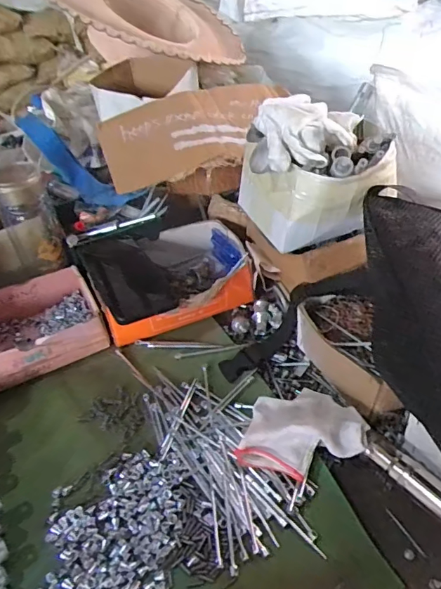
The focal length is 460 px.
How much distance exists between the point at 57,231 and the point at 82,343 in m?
0.18

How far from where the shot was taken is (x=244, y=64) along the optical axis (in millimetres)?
829

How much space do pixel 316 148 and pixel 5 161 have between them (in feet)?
1.98

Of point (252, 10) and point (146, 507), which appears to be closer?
point (146, 507)

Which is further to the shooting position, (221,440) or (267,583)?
(221,440)

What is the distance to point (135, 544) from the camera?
1.253ft

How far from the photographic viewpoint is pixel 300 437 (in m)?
0.42

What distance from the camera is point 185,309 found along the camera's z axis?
55.8 centimetres

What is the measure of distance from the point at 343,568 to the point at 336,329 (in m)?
0.21

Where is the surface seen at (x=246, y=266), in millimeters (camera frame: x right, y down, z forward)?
(33, -34, 570)

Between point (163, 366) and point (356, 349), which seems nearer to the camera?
point (356, 349)

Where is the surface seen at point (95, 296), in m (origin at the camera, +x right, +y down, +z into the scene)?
(-0.155, 0.003, 0.569)

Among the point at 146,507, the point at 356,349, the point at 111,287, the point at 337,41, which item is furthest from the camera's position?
the point at 337,41

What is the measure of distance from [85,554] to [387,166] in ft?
1.47

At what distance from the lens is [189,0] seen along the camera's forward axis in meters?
0.94

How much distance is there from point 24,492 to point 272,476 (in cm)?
23.7

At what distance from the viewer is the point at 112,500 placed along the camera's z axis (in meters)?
0.41

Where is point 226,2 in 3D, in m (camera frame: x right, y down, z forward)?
(0.019, -0.906, 1.431)

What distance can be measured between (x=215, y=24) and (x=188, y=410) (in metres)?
0.78

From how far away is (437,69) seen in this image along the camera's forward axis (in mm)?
1204

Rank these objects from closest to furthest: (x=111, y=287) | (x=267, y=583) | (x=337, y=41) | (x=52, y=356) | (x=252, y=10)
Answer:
(x=267, y=583) → (x=52, y=356) → (x=111, y=287) → (x=337, y=41) → (x=252, y=10)

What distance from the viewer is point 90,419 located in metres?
0.49

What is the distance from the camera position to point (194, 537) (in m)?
0.38
